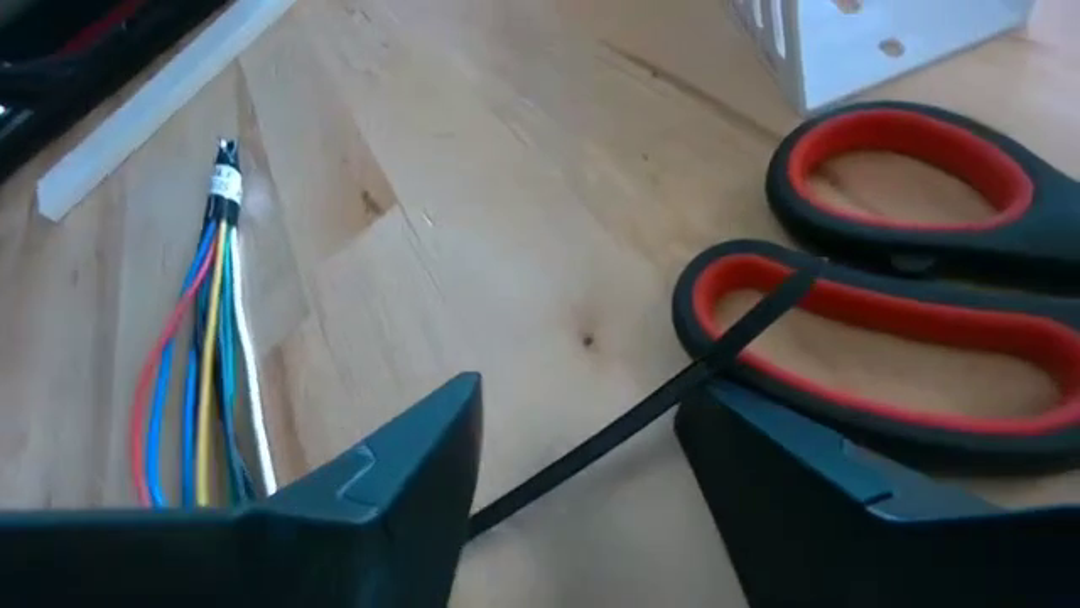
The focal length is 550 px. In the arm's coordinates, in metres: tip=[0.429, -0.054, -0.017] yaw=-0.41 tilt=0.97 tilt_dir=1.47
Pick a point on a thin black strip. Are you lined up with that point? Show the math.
Thin black strip: at (677, 397)
Going straight down, the gripper lands at: (593, 399)
Offset right in the image ≈ 0.018 m
Offset up in the image ≈ -0.005 m
Image right, in the arm's axes = (cos(yaw), sin(yaw)) = (cos(-0.41), sin(-0.41)) = (0.917, -0.399)
Image up, in the arm's axes = (-sin(yaw), cos(yaw)) = (0.399, 0.917)
Move = offset right · image right + offset up · image up = 0.018 · (0.917, -0.399) + (-0.005) · (0.399, 0.917) = (0.015, -0.012) m
Target = tip + move = (0.429, -0.054) + (0.015, -0.012) = (0.444, -0.066) m
Distance to move = √(0.015² + (-0.012)²) = 0.019 m
Lined up (within 0.02 m)? 0.019 < 0.02, so yes
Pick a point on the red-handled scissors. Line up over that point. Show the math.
Red-handled scissors: at (896, 289)
Going straight down, the gripper lands at: (593, 399)
Offset right in the image ≈ 0.053 m
Offset up in the image ≈ 0.006 m
Image right, in the arm's axes = (cos(yaw), sin(yaw)) = (cos(-0.41), sin(-0.41)) = (0.917, -0.399)
Image up, in the arm's axes = (-sin(yaw), cos(yaw)) = (0.399, 0.917)
Move = offset right · image right + offset up · image up = 0.053 · (0.917, -0.399) + 0.006 · (0.399, 0.917) = (0.051, -0.016) m
Target = tip + move = (0.429, -0.054) + (0.051, -0.016) = (0.480, -0.070) m
Distance to move = √(0.051² + (-0.016)²) = 0.053 m
Lined up before the move (within 0.02 m)? 0.053 ≥ 0.02, so no
